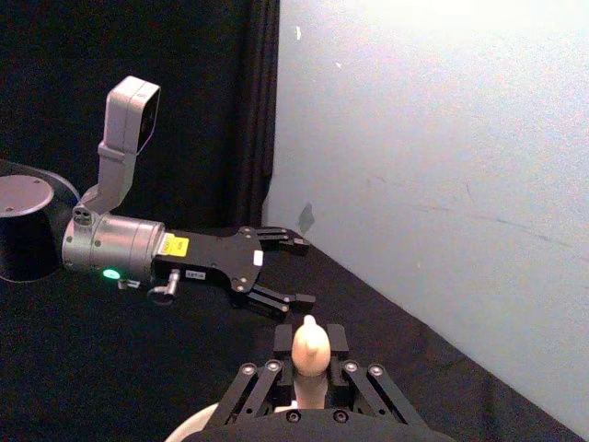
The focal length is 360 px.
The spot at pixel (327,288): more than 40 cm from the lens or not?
Yes.
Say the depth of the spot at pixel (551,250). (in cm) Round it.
38 cm.
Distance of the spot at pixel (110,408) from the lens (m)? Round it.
0.32 m.
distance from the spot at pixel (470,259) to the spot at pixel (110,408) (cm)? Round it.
43 cm.
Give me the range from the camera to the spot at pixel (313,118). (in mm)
779 mm.
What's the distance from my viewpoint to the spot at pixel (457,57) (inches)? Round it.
18 in.
